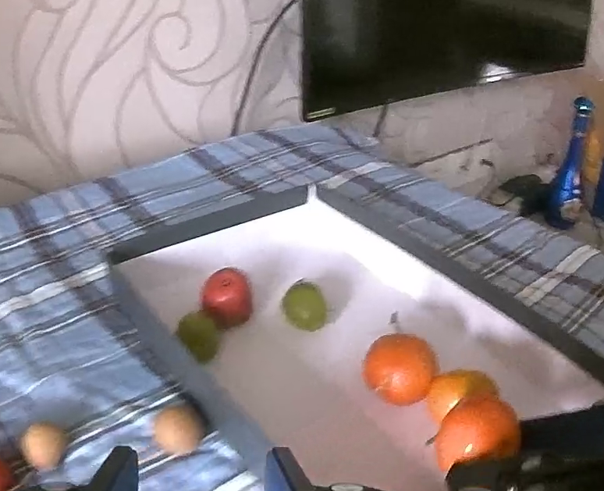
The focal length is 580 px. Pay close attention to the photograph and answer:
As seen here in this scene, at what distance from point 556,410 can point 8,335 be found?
34.2 cm

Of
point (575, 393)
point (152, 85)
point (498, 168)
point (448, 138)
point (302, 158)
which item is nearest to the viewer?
point (575, 393)

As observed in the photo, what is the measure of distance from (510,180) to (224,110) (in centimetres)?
86.1

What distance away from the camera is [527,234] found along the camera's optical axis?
1.603ft

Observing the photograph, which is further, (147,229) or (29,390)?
(147,229)

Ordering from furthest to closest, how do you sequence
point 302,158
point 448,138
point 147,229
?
point 448,138 > point 302,158 > point 147,229

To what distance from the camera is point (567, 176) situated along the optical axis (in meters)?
1.257

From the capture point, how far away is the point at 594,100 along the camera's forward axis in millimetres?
1326

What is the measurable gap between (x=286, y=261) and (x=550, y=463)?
0.274m

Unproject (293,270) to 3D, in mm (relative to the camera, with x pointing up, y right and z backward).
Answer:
(-17, -6, -411)

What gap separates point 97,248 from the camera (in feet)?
1.448

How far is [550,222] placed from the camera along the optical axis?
1308 mm

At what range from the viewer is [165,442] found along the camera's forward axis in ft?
0.873

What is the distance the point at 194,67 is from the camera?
69.9 cm

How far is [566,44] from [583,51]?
0.118 m

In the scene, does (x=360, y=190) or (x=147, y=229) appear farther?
(x=360, y=190)

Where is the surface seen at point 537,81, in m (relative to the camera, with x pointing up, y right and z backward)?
(0.407, 0.580, -1.307)

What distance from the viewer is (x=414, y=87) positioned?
874mm

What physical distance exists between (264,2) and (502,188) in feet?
2.704

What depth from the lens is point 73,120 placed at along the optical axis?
620 mm

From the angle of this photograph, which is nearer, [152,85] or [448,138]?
[152,85]

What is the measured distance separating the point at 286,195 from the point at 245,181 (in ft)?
0.373

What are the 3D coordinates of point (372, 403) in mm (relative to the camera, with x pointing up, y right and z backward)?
(-83, 39, -303)
